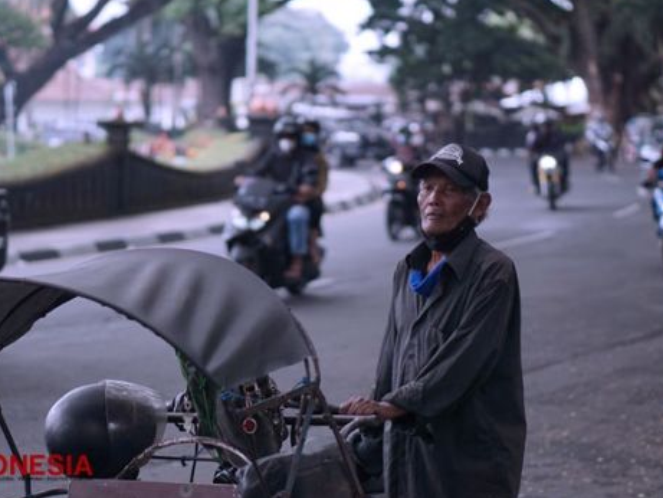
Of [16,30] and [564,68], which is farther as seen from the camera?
[564,68]

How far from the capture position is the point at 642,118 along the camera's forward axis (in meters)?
43.4

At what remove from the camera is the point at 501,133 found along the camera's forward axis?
5886 centimetres

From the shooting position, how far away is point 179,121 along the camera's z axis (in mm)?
56753

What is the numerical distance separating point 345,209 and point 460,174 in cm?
2375

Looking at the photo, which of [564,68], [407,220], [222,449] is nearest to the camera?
[222,449]

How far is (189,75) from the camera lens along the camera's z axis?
63092mm

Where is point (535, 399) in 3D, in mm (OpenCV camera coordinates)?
(1245, 917, 8913)

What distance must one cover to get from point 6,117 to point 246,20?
787 centimetres

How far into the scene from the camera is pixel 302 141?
44.1 ft

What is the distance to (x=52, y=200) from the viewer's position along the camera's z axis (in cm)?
2176

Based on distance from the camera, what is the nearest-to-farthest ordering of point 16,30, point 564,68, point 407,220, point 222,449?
point 222,449
point 407,220
point 16,30
point 564,68

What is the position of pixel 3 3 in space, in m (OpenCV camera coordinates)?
(-9.95, -7.44, 43.72)

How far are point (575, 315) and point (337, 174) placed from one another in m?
27.0

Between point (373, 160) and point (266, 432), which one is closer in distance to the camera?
point (266, 432)

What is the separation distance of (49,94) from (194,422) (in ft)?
225

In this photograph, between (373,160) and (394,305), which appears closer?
(394,305)

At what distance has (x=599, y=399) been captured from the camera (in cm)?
894

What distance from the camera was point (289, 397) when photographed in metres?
3.67

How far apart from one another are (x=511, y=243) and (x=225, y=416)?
1521cm

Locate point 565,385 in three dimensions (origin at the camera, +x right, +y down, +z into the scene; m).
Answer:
(1.51, 0.87, 9.40)

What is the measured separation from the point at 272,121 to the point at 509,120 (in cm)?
3065

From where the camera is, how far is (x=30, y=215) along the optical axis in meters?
21.1
